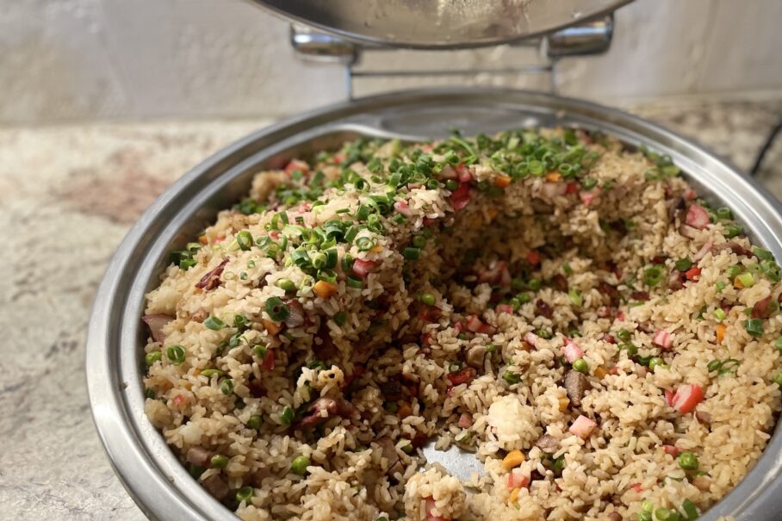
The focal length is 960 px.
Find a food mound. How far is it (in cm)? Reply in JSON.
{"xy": [472, 356], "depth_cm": 59.4}
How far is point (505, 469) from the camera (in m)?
0.55
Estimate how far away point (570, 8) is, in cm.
57.6
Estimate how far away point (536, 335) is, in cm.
61.1
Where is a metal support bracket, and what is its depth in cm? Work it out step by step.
Pixel: (543, 50)
Edge pixels: (299, 56), (609, 47)
Size in pixels = √((609 − 299)² + (56 − 47)²) = 310 px
Actual size ≈ 21.1 cm
Distance = focal length × actual size / size in pixels = 960 × 21.1 / 310 = 65.3 cm
